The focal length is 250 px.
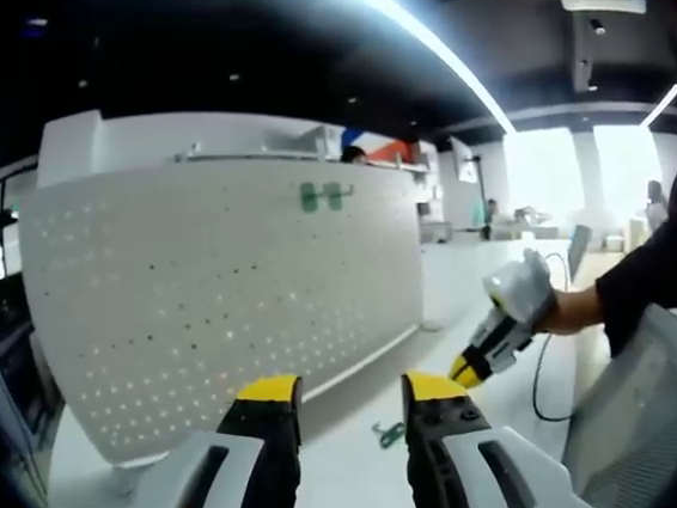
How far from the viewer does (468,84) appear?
7.385 ft

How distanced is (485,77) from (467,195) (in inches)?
98.96

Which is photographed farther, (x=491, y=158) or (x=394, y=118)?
(x=491, y=158)

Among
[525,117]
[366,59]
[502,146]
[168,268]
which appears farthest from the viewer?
[502,146]

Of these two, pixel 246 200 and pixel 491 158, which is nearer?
pixel 246 200

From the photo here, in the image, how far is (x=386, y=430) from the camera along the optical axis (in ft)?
0.833

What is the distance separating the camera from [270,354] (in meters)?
0.327

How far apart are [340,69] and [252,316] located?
2973mm

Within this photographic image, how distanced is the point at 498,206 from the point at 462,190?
0.892 metres

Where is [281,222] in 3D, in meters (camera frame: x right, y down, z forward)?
(-0.078, -0.042, 0.341)

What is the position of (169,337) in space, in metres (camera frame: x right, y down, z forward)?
(-0.198, 0.096, 0.238)

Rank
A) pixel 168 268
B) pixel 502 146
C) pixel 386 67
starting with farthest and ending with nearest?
pixel 502 146
pixel 386 67
pixel 168 268

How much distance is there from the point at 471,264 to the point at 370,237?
866 mm

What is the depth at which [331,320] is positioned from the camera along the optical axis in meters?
0.401

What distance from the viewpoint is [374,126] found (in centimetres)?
376.9

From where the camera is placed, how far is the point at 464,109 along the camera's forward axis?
3576mm

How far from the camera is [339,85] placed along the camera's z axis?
8.604 feet

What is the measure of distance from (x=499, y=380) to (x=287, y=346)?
0.338 metres

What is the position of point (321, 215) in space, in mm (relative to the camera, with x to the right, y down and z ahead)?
(-27, -58, 385)

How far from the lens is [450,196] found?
4.729 meters

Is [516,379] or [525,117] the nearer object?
[516,379]

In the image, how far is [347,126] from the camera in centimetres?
358.9

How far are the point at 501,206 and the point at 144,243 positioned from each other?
5.605m
